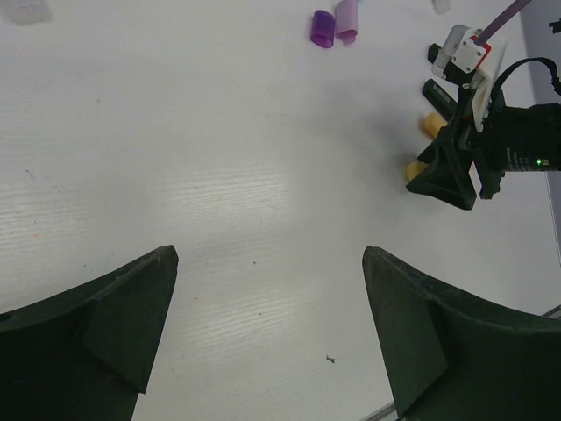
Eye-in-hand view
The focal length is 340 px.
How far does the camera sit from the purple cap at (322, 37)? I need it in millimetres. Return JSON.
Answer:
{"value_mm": 352}
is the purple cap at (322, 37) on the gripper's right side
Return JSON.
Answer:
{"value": true}
